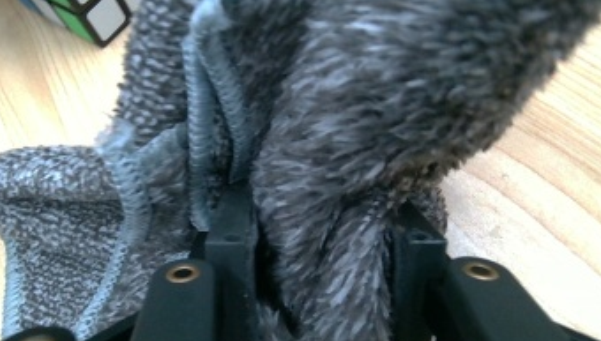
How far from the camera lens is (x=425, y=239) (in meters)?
0.072

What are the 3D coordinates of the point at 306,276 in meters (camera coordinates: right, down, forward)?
(0.001, 0.021, 0.076)

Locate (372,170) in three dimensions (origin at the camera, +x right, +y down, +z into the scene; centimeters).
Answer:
(1.3, 0.0, 6.9)

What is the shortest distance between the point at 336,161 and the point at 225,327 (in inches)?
1.44

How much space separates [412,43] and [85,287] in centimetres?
9.4

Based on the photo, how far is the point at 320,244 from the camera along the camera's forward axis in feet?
0.246

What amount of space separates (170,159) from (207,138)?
1.0 centimetres

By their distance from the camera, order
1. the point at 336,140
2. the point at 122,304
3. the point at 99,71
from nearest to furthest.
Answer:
the point at 336,140, the point at 122,304, the point at 99,71

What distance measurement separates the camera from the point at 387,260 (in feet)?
0.250

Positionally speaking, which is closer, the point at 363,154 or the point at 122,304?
the point at 363,154

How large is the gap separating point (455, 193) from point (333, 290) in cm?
7.1

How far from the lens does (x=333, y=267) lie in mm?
73

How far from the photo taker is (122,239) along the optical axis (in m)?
0.096

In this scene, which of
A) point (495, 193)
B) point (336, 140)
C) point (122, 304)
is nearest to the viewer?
point (336, 140)

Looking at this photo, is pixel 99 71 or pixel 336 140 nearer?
pixel 336 140

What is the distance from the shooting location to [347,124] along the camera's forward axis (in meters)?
0.065

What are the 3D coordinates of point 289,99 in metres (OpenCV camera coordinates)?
(-0.002, -0.013, 0.071)

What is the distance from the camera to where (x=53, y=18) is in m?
0.163

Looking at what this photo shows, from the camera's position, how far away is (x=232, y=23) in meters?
0.068

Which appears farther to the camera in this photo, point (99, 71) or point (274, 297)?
point (99, 71)

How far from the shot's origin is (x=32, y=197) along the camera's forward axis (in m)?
0.092

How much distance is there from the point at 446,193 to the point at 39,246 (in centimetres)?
12.0
